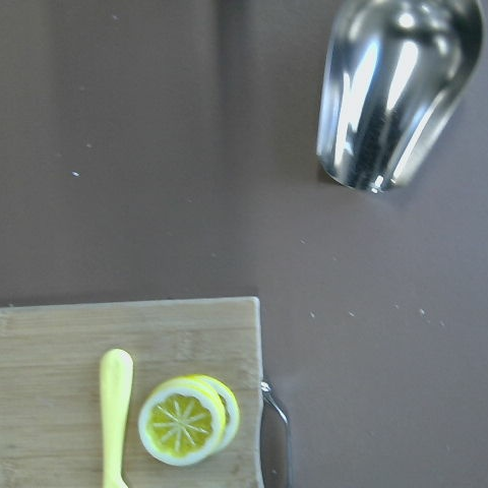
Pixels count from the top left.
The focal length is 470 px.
[INFO] the lemon located at <182, 419> grip opening: 0.060 m
[INFO] viewer distance to the lemon located at <182, 419>: 0.325 m
